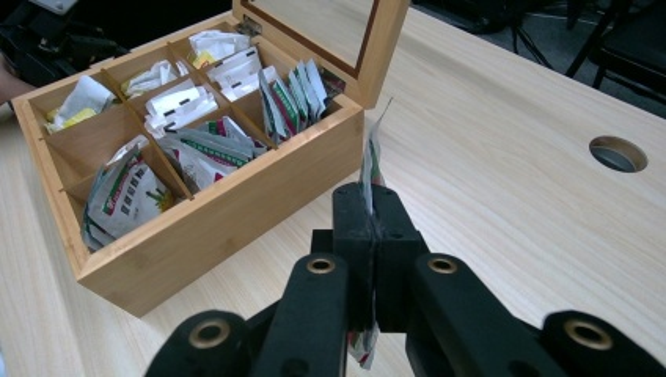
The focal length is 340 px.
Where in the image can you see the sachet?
[371,161]

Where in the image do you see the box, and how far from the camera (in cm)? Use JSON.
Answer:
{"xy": [228, 226], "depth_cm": 26.2}

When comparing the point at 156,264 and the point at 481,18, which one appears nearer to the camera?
the point at 156,264

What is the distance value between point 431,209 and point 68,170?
0.314 meters

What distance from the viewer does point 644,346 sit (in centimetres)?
23.3

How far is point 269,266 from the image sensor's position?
0.280 metres

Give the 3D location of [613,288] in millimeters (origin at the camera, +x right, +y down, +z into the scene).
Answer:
(214, 76, 258)

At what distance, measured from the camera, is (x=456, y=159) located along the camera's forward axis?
1.125 feet

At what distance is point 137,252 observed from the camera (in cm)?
21.6

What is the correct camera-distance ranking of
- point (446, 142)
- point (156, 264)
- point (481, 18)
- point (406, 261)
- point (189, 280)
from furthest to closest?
point (481, 18), point (446, 142), point (189, 280), point (156, 264), point (406, 261)

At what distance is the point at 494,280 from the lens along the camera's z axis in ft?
0.871

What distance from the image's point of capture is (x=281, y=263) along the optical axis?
0.282 meters

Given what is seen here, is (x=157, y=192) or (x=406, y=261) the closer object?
(x=406, y=261)

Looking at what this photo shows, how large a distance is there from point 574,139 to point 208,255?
0.374 m

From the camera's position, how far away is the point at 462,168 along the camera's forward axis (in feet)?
1.099

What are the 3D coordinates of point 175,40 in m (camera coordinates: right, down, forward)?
(-0.169, -0.159, 0.365)

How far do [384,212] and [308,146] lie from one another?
0.602 ft

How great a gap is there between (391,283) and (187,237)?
0.197m

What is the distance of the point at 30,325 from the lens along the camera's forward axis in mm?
259
